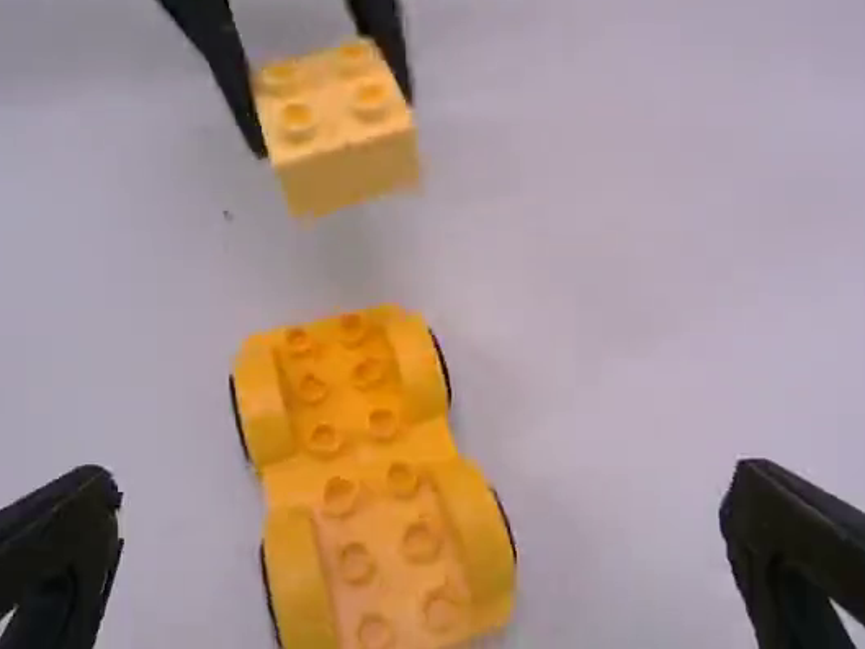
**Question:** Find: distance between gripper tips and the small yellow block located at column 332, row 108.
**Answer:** 8.6 cm

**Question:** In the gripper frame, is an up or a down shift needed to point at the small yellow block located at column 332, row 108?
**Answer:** up

